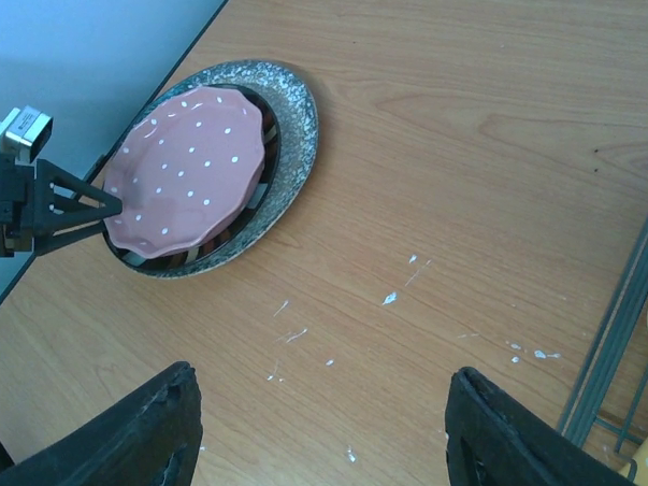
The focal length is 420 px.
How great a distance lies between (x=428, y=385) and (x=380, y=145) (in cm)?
22.1

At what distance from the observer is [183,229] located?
40.2 cm

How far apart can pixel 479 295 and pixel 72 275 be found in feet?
1.459

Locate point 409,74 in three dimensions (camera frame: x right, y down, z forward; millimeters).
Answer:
(88, -172, 427)

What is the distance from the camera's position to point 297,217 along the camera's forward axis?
408 millimetres

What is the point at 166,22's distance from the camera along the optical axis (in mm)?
609

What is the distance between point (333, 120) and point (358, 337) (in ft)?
0.739

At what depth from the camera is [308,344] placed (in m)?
0.355

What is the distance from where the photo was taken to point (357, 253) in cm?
37.1

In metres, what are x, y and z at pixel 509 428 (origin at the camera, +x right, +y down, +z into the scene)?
(0.029, 0.029, 0.066)

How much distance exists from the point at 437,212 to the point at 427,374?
0.134 meters

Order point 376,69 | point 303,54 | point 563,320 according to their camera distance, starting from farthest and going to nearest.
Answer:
point 303,54, point 376,69, point 563,320

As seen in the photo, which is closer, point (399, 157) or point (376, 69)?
point (399, 157)

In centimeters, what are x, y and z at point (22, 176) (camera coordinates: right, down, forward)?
(-26.4, -5.8, 35.9)

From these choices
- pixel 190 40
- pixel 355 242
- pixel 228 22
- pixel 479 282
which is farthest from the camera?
pixel 190 40

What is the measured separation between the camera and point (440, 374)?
0.311 metres

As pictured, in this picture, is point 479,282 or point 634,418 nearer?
point 634,418

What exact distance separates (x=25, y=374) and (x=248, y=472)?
0.969ft

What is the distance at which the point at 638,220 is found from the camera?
0.304m

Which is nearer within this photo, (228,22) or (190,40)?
(228,22)

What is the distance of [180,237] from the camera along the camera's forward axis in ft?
1.310

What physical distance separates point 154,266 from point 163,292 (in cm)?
3.9

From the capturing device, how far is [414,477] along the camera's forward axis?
0.292m
